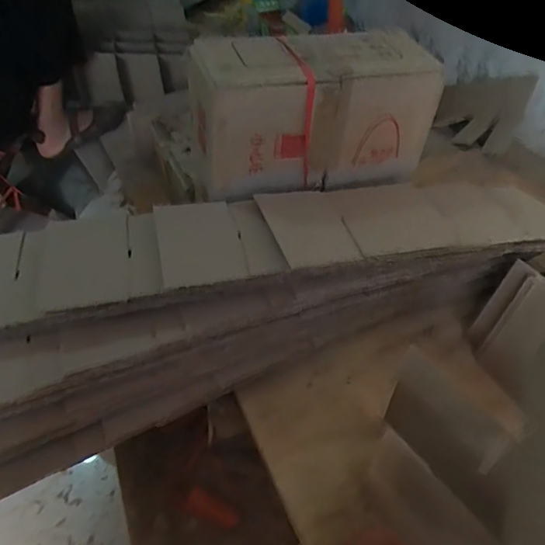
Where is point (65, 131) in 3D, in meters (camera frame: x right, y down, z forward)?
(-0.487, -0.332, 1.116)

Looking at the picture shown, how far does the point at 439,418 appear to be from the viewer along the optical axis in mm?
462

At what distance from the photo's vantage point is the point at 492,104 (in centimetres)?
91.9

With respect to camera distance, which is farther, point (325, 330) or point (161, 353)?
point (325, 330)

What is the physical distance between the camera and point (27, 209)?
1.38 meters

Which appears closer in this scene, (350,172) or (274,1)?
(350,172)

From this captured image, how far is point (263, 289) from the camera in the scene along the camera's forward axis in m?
0.48

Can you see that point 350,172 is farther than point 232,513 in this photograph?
Yes

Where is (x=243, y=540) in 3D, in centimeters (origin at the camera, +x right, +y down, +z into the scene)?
(-3.3, 30.0, 53.0)

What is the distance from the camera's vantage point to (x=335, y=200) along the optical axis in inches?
21.46

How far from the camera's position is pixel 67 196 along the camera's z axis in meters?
1.42

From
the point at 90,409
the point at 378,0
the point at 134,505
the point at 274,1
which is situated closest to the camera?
the point at 90,409

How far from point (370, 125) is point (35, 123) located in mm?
850

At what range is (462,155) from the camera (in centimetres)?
91.0

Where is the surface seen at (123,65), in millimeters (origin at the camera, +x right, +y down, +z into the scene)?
(-378, -523, 1198)

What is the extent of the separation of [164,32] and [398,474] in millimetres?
1270

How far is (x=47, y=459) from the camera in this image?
0.45m

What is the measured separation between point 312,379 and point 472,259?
0.748ft

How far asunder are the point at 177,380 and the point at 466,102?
83.3 cm

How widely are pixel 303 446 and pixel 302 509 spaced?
0.06m

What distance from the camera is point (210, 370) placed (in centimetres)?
49.1

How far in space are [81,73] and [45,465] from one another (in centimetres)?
96.5

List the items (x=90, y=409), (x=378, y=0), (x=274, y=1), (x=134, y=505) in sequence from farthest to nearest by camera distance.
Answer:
(x=274, y=1), (x=378, y=0), (x=134, y=505), (x=90, y=409)
